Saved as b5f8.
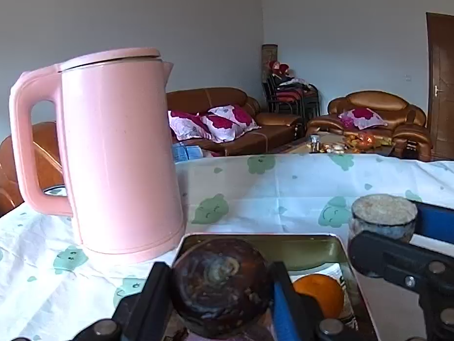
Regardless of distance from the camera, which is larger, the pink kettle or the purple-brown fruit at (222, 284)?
The pink kettle.
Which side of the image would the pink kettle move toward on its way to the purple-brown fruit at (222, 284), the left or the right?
Right.
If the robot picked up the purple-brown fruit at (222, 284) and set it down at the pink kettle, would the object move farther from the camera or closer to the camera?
Farther.
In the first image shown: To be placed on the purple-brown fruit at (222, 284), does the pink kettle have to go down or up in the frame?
Down.
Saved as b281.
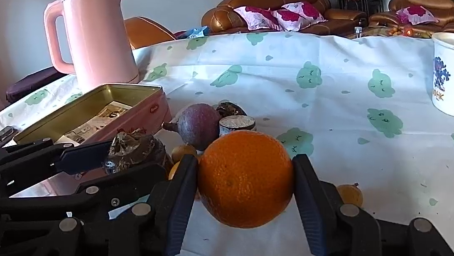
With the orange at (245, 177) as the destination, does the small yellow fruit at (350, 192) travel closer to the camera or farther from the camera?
Closer.
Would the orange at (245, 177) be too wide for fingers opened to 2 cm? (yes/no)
Yes.
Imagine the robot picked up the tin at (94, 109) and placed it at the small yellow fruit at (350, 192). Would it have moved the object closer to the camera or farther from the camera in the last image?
Closer.
